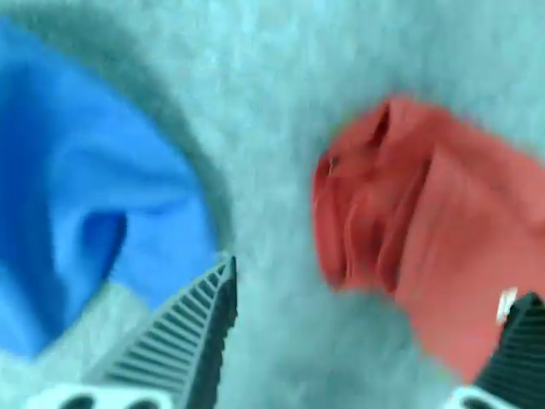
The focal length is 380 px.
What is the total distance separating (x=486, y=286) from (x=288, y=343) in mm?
113

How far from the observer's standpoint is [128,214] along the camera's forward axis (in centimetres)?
18.7

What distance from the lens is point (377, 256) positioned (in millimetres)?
216

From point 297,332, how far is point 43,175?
153 mm

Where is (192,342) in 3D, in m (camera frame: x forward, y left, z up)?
(0.091, 0.019, -0.032)

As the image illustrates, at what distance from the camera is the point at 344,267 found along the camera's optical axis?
21.7 centimetres

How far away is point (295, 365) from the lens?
227mm

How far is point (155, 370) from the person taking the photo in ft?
0.270

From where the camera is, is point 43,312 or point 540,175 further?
point 540,175

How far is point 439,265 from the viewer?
20.8 cm

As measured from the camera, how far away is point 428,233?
0.206 meters

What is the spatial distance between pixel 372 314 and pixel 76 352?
0.550 feet

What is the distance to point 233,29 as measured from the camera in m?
0.189

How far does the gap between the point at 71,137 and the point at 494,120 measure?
8.35 inches

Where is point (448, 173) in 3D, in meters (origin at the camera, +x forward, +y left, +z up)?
(0.202, -0.093, 0.017)

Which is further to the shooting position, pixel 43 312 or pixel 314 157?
pixel 314 157

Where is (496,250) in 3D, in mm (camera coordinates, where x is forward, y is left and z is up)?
(205, -120, -24)

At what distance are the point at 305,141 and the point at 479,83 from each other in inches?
3.88

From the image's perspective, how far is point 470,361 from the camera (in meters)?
0.219

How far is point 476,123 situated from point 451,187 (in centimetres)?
4.0
